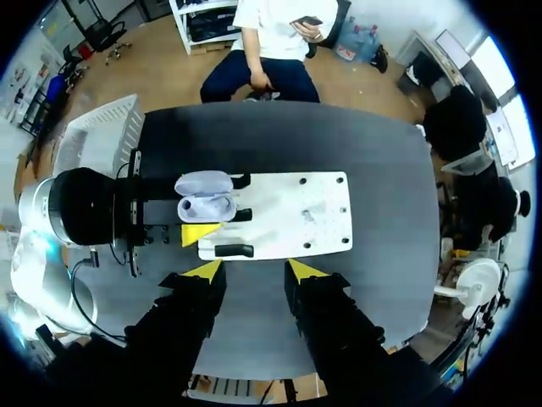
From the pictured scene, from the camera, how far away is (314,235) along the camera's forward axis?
1.055ft

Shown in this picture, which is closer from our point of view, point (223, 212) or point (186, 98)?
point (223, 212)

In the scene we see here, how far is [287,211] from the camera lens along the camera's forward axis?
1.075 ft

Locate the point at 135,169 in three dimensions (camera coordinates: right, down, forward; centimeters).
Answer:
(-13.4, -3.0, 15.5)

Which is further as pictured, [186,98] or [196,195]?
[186,98]

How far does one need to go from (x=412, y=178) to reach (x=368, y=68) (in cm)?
190.1

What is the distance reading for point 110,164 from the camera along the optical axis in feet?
1.125

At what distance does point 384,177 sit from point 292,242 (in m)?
0.272

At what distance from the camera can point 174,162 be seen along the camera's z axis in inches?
13.64

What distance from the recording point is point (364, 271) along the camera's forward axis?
12.47 inches

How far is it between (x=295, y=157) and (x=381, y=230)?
0.832 ft

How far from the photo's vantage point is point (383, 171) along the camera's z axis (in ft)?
1.170

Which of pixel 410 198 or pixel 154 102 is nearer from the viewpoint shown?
pixel 410 198

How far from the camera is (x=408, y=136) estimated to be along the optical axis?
38.0 cm

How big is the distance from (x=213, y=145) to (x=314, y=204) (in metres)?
0.236

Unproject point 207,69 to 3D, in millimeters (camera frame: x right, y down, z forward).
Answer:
(-481, -1156, 1273)

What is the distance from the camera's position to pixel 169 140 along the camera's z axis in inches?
13.98

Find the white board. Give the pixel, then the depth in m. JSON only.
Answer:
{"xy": [288, 222], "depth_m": 0.324}
